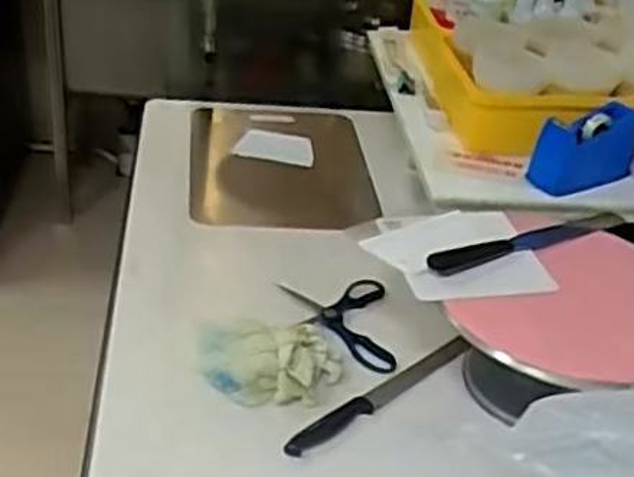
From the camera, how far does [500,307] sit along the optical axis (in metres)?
0.969

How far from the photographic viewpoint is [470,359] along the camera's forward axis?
1.035 m

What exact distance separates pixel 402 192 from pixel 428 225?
360 mm

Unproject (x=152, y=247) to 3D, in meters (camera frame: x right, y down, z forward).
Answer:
(-0.225, 0.012, 1.150)

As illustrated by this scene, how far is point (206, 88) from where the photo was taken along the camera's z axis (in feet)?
6.279

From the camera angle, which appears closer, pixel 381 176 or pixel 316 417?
pixel 316 417

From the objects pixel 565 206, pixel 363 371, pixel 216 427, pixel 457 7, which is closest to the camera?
pixel 216 427

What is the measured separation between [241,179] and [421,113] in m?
0.318

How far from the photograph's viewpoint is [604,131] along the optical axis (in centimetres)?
109.2

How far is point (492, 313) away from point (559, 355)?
0.107m

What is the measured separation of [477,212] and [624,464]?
52.6 cm

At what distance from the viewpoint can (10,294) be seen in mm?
2699

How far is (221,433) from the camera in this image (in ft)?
2.914

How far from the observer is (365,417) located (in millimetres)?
952

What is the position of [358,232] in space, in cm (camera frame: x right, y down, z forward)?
(4.7, -0.6, 100.2)

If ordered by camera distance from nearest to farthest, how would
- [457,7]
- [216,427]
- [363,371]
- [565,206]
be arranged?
[216,427]
[363,371]
[565,206]
[457,7]

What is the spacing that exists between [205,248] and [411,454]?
45.2 centimetres

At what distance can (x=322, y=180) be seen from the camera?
1486mm

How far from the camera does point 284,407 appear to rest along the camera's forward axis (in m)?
0.933

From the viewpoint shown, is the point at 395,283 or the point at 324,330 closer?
the point at 324,330

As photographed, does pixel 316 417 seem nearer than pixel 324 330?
Yes

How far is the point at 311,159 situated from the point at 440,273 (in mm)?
588

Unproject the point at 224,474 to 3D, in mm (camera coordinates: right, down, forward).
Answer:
(-94, 240, 849)
